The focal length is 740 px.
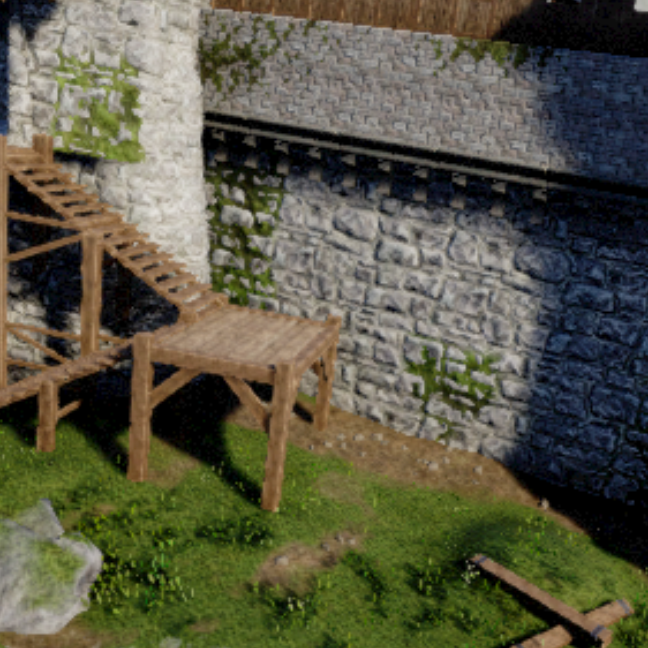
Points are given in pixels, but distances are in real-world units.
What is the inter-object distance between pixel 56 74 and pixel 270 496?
11411 mm

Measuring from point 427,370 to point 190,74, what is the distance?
9495 millimetres

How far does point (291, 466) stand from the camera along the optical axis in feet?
57.6

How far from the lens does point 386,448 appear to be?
62.0 feet

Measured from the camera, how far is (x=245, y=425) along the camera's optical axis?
1906 centimetres

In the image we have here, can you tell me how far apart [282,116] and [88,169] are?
5.04m

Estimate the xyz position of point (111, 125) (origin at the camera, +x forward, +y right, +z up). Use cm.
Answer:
(1882, -498, 479)

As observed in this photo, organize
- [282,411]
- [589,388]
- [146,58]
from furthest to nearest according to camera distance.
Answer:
1. [146,58]
2. [589,388]
3. [282,411]

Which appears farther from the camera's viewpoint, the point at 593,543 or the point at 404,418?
the point at 404,418

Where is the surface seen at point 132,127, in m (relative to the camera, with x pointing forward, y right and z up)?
(18.68, -4.47, 4.71)

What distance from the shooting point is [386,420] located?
19999 millimetres

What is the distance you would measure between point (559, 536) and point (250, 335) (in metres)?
8.21

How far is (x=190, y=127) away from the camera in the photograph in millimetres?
19210

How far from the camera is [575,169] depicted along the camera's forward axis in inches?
624

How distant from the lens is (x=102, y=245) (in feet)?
57.8

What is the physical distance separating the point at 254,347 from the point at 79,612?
20.1ft

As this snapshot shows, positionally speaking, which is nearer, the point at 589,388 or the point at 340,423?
the point at 589,388

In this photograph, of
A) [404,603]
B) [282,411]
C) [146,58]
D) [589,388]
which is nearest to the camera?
[404,603]

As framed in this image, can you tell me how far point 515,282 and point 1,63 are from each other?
18.4m

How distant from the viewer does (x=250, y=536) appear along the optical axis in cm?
1459

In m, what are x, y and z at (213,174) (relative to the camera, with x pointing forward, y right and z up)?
(21.32, -2.94, 4.18)

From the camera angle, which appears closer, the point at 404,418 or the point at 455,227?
the point at 455,227

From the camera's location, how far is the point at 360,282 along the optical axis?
64.3 ft
